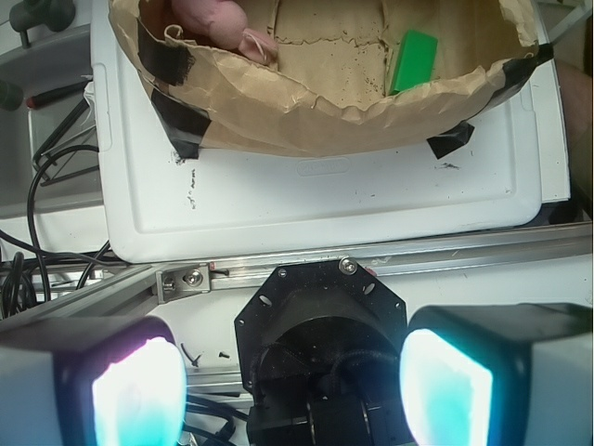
Question: Let me know the depth of the surface at (58, 283). Report lengths in centimeters. Round it. Don't use digits.
Answer: Thirty-three centimetres

Question: Range to the green block? Report lengths in centimeters. Round it. Don't use digits.
Answer: Twenty-seven centimetres

Question: How far off is the surface at (322, 45) from the surface at (74, 264)? Report lengths in centimeters. Round it. Don't use digits.
Answer: Thirty-five centimetres

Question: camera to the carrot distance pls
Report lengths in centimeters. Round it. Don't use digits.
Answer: Carrot not found

